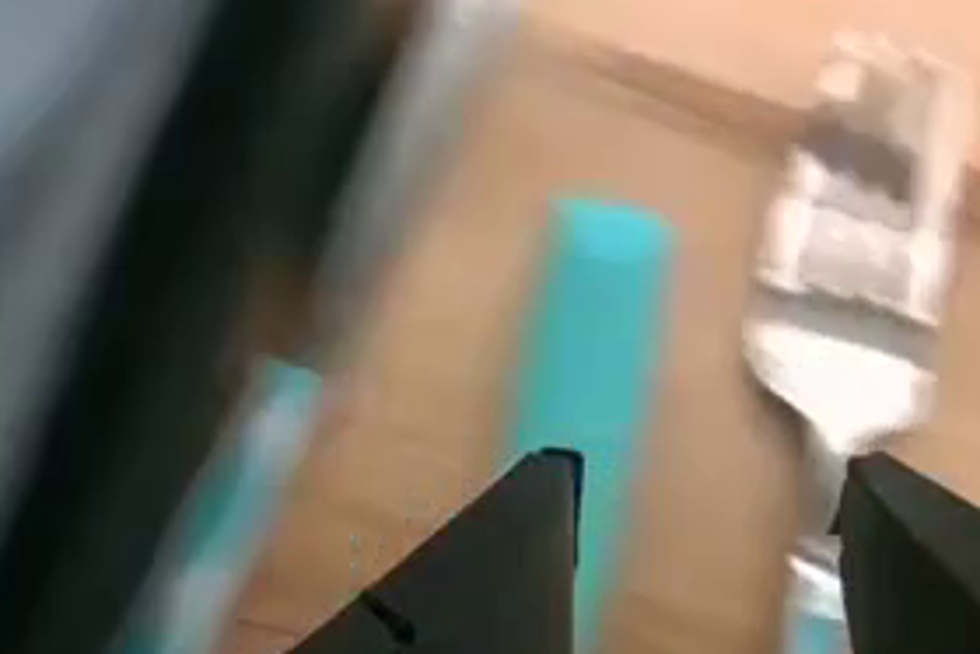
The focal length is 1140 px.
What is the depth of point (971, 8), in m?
0.21
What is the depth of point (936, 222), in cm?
19.6
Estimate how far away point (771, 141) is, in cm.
19.7
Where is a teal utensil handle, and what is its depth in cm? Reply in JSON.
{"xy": [222, 533], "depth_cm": 16.3}
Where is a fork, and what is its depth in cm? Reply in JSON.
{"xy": [852, 260], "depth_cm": 19.1}
